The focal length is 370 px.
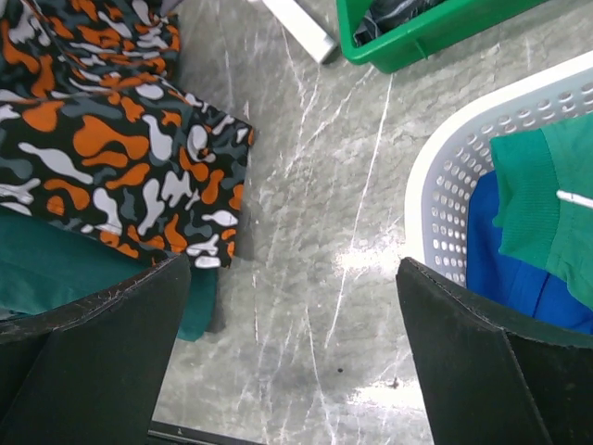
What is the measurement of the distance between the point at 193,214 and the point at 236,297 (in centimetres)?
11.9

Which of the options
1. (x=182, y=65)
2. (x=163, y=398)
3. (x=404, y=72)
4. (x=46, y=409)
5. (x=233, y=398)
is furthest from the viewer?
(x=182, y=65)

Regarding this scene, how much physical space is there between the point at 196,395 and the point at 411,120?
434 millimetres

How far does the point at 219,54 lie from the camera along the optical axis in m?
0.567

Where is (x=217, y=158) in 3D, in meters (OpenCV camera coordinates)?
(-0.111, -0.080, 0.467)

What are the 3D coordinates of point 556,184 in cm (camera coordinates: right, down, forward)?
(14.7, -2.1, 20.9)

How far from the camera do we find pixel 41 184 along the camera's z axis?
32.2cm

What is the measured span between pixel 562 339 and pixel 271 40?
20.41 inches

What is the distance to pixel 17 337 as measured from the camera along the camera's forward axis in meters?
0.068

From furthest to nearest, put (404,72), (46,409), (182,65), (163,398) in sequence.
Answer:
(182,65) → (163,398) → (404,72) → (46,409)

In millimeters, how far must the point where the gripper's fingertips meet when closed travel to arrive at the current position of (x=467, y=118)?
168

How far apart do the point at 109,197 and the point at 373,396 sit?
0.326 meters

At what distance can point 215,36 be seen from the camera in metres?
0.582

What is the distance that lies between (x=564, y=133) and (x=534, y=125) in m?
0.027

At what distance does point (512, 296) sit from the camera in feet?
0.863

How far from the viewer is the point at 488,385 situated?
7.5 cm

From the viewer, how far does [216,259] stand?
0.435 metres

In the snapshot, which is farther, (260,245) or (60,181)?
(260,245)

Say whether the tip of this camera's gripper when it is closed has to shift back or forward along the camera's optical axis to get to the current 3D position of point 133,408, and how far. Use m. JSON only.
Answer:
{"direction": "back", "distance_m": 0.046}

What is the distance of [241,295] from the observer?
0.461m

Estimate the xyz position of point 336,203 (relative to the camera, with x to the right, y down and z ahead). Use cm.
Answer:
(3.6, -1.8, 39.6)

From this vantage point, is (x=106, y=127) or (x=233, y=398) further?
(x=233, y=398)

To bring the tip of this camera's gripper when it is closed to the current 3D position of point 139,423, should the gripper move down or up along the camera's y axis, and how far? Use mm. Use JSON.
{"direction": "down", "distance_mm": 42}

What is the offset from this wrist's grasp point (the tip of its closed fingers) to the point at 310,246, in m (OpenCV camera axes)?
(0.013, 0.010, 0.258)

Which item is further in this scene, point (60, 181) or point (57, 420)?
point (60, 181)

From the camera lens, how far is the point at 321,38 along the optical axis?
0.417 m

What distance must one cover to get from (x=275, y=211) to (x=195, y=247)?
0.107 metres
